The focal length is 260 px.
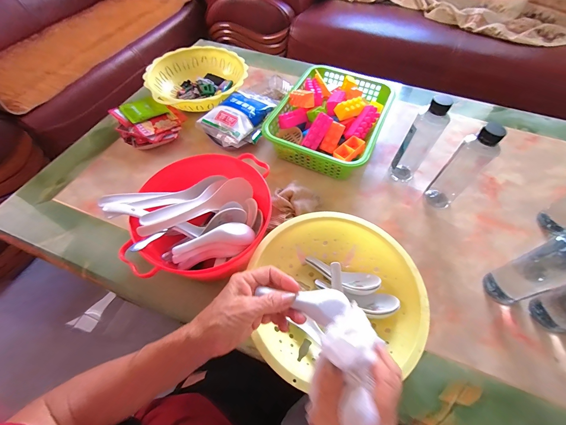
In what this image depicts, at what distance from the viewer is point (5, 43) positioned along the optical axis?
1.112 metres

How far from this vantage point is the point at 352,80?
0.636m

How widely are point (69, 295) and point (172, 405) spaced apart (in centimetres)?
75.8

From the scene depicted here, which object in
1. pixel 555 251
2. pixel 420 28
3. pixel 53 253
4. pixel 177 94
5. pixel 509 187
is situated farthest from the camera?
pixel 420 28

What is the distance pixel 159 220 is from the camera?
40.1 centimetres

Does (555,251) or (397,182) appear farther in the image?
(397,182)

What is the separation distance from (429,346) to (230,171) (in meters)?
0.430

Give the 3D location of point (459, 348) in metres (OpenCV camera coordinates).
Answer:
(0.261, 0.201, 0.390)

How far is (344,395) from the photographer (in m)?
0.213

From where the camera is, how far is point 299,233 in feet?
1.454

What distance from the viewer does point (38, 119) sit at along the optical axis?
2.724 feet

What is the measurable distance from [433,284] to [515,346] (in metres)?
0.131

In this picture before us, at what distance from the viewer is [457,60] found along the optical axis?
100.4 cm

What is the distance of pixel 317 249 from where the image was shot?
0.469 metres

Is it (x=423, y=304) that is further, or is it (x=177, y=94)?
(x=177, y=94)

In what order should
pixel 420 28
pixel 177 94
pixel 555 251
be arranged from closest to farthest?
pixel 555 251, pixel 177 94, pixel 420 28

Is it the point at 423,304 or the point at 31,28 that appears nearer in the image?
the point at 423,304

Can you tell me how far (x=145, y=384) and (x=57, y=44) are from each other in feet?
4.338

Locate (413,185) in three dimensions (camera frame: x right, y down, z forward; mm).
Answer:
(278, -58, 562)

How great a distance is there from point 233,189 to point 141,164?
0.267 m

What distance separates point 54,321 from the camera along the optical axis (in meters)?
0.867

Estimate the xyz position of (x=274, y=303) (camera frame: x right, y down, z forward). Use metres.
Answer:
(-0.009, 0.101, 0.293)

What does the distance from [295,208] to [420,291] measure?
0.783ft
